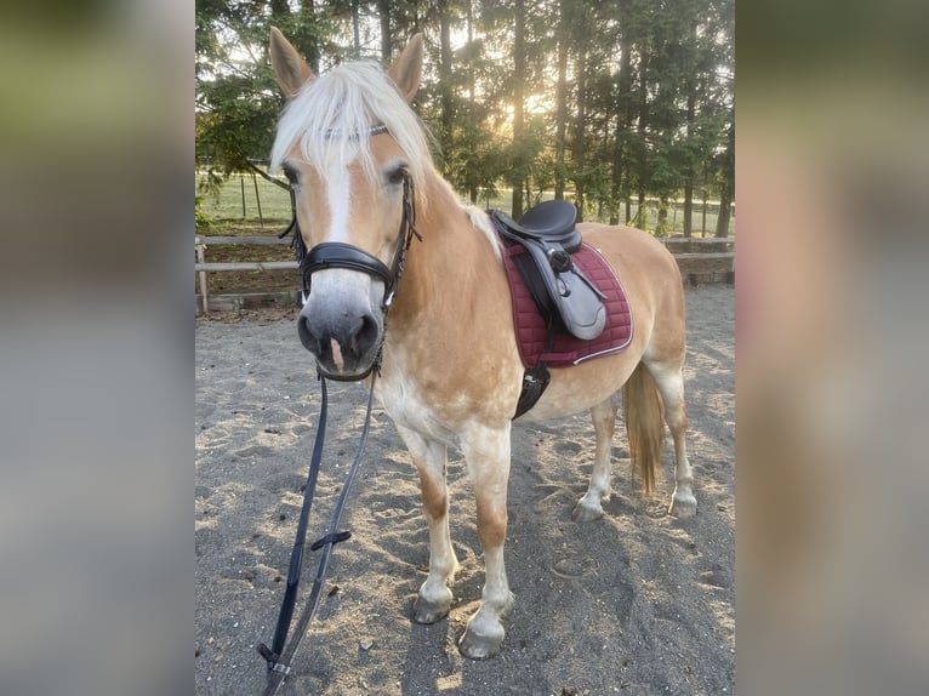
From this vantage point, how far off is the palomino horse at (455, 315) (m)? No need to be exact. Roughly 1.7 m.
